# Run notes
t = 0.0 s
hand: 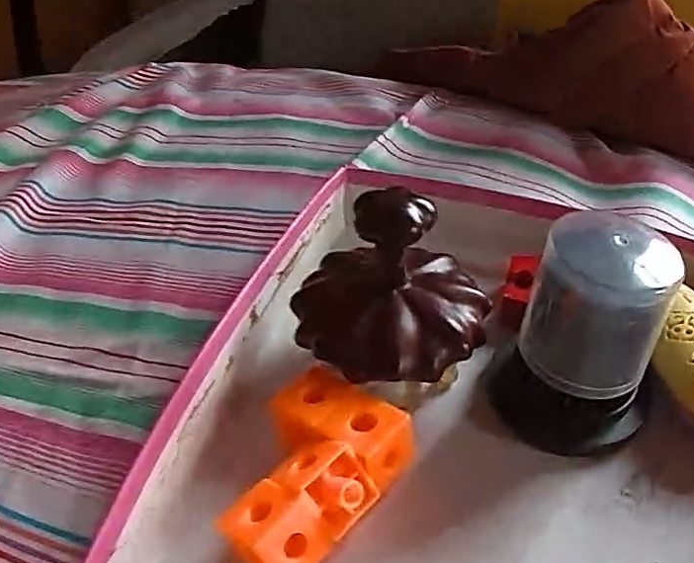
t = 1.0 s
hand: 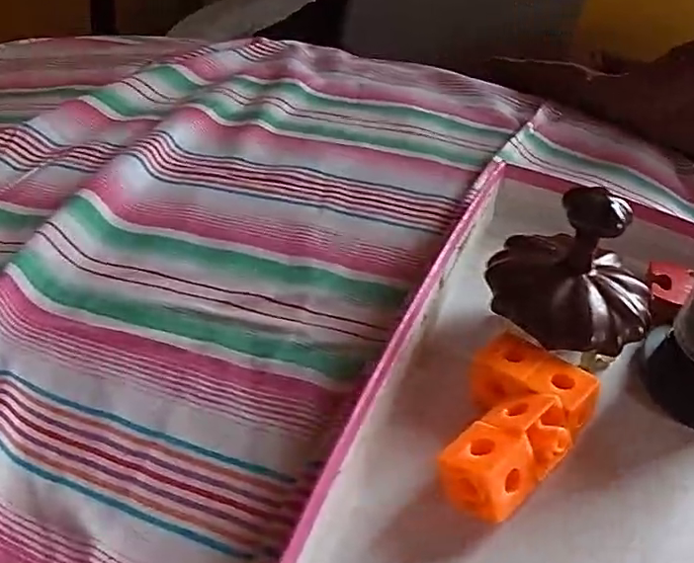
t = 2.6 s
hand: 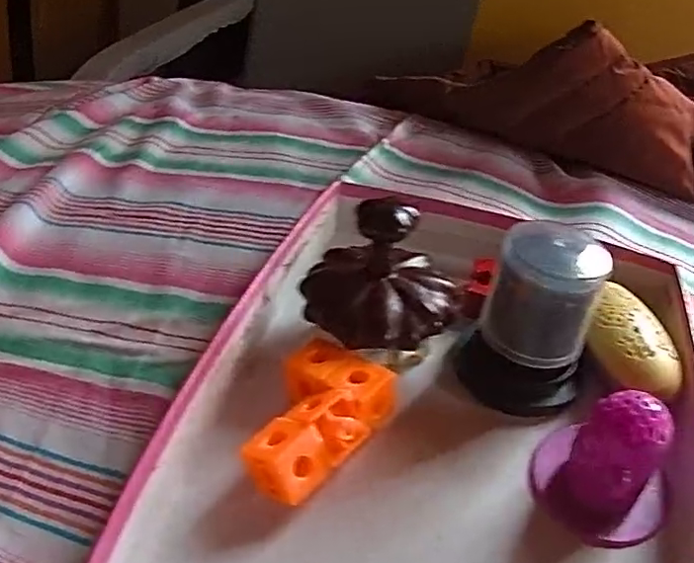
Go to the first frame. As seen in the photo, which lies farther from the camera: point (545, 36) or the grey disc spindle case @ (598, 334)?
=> Point (545, 36)
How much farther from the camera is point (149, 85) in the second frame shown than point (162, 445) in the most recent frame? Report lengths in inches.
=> 9.6 in
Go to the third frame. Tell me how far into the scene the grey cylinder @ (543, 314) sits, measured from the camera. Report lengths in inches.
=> 8.5 in
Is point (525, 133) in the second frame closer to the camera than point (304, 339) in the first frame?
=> No
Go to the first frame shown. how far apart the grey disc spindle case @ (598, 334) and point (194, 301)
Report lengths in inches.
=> 6.6 in
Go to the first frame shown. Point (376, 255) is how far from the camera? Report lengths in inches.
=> 7.4 in
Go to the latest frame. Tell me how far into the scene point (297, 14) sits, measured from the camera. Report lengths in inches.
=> 38.7 in
